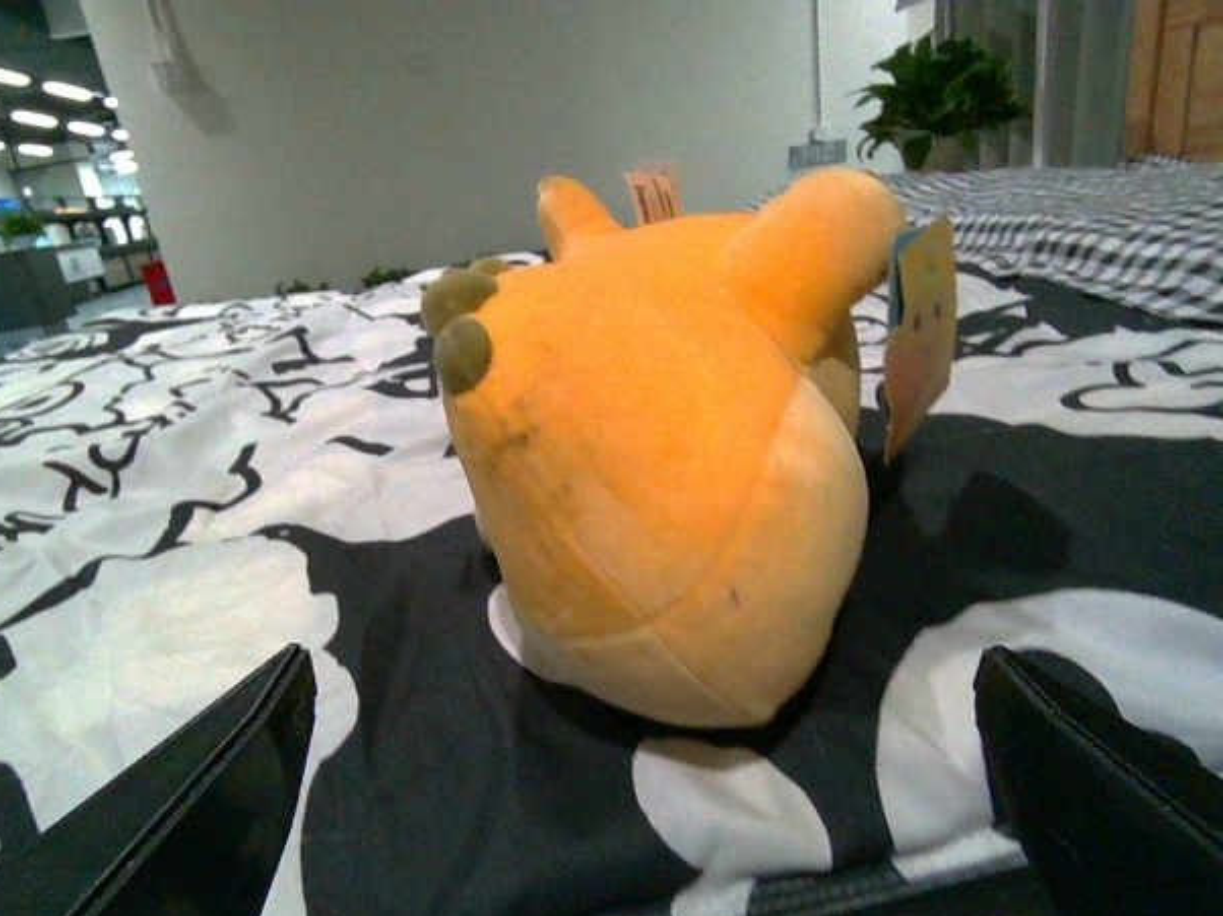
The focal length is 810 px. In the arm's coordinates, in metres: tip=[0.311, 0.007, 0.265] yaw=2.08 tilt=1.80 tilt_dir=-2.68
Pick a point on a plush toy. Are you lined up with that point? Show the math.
Plush toy: at (651, 386)
Spot straight below the gripper: below the image
Error right in the image ≈ 0.013 m
Error up in the image ≈ 0.091 m
Image right, in the arm's axes = (cos(yaw), sin(yaw)) = (cos(2.08), sin(2.08)) = (-0.487, 0.873)
Image up, in the arm's axes = (-sin(yaw), cos(yaw)) = (-0.873, -0.487)
Move = error right · image right + error up · image up = 0.013 · (-0.487, 0.873) + 0.091 · (-0.873, -0.487) = (-0.086, -0.033) m
Target = tip + move = (0.311, 0.007) + (-0.086, -0.033) = (0.225, -0.026) m
Length of the move = √((-0.086)² + (-0.033)²) = 0.092 m
Lined up (within 0.02 m)? 0.092 ≥ 0.02, so no
